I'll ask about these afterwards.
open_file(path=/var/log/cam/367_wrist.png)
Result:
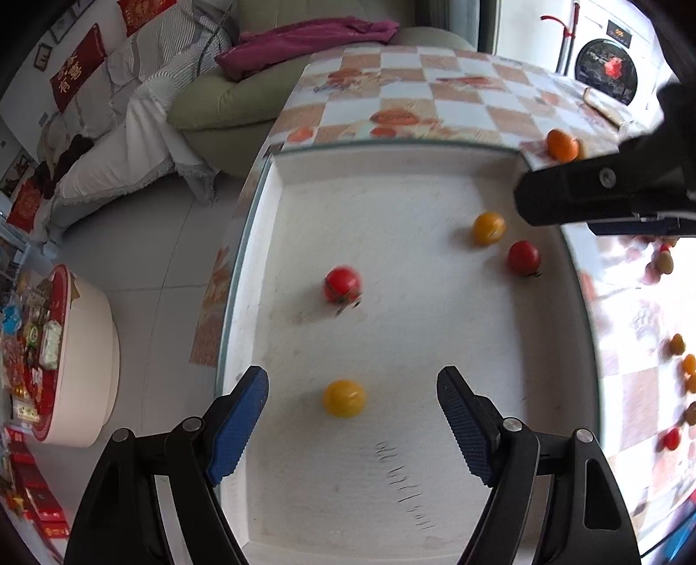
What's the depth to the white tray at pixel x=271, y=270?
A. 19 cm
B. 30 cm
A. 19 cm
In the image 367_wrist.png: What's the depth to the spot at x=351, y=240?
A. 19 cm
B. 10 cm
A. 19 cm
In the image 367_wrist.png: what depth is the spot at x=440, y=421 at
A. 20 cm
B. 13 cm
B. 13 cm
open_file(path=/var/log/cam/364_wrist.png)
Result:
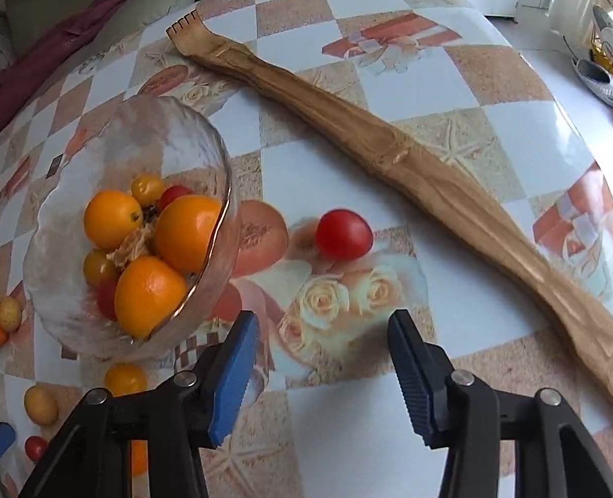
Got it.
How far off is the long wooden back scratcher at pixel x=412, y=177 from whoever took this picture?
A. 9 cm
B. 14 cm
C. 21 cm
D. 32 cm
B. 14 cm
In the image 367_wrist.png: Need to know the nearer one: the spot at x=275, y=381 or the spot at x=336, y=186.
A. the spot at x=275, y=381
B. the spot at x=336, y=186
A. the spot at x=275, y=381
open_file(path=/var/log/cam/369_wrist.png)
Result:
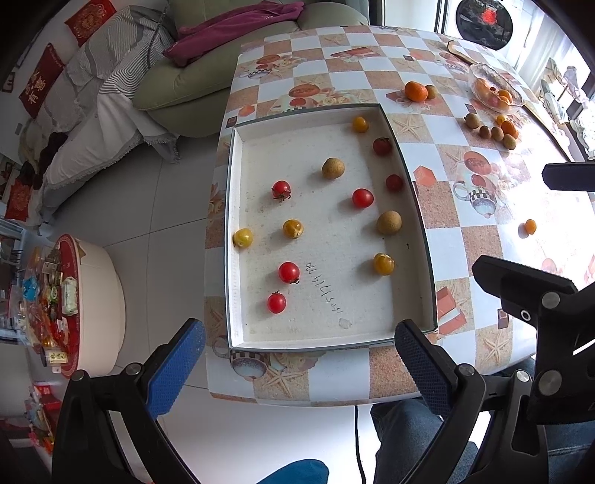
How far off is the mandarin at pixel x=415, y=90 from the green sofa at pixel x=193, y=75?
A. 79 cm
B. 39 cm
A. 79 cm
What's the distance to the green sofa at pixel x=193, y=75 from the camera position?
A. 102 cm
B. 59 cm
B. 59 cm
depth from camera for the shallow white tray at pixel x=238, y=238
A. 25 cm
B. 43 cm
A. 25 cm
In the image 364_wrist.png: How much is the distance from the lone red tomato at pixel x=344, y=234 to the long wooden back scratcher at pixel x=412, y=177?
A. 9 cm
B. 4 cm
B. 4 cm
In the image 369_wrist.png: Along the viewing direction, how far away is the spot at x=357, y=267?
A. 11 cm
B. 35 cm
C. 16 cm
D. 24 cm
D. 24 cm
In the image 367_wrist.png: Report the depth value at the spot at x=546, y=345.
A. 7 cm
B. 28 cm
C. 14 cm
C. 14 cm
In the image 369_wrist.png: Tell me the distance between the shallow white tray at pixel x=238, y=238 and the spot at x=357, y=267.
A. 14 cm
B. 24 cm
A. 14 cm
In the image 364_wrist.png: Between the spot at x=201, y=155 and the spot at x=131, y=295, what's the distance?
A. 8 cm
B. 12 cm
A. 8 cm
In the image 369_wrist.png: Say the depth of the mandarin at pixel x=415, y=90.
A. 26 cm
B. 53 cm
A. 26 cm
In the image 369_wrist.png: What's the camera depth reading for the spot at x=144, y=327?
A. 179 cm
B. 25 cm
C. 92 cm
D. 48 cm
C. 92 cm
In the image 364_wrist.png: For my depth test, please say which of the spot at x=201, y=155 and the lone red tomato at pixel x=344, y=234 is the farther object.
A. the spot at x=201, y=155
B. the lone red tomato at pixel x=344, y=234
A. the spot at x=201, y=155
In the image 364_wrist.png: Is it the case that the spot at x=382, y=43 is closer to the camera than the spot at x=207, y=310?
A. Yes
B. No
B. No
